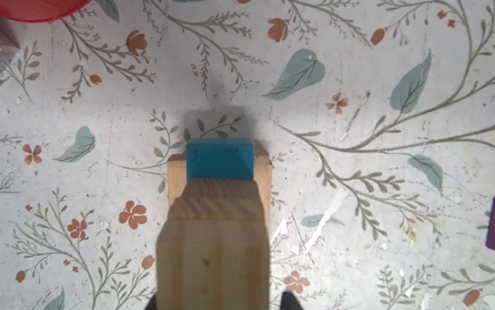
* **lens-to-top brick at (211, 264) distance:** 8 centimetres
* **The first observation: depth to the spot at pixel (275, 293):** 20 centimetres
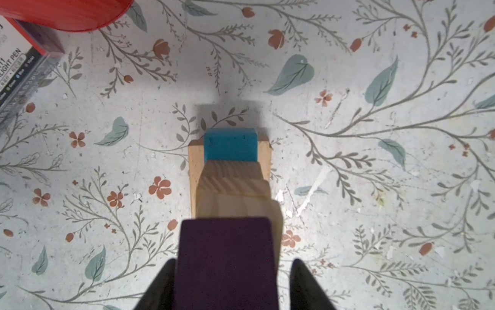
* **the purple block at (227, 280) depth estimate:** 8 centimetres
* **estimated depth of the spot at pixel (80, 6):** 13 centimetres
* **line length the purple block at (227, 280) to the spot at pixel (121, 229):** 16 centimetres
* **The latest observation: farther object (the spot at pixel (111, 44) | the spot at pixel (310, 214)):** the spot at pixel (310, 214)
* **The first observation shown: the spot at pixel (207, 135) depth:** 17 centimetres
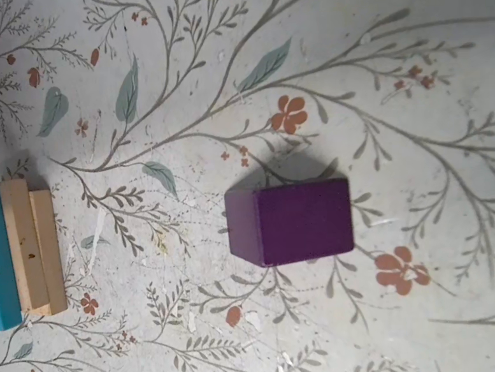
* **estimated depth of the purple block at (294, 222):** 18 centimetres
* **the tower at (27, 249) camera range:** 24 centimetres
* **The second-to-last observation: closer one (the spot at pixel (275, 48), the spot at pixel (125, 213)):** the spot at pixel (275, 48)
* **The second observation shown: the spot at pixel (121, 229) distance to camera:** 20 centimetres
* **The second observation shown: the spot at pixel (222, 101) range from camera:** 18 centimetres
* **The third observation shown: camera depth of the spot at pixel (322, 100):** 19 centimetres
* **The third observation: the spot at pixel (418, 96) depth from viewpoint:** 18 centimetres
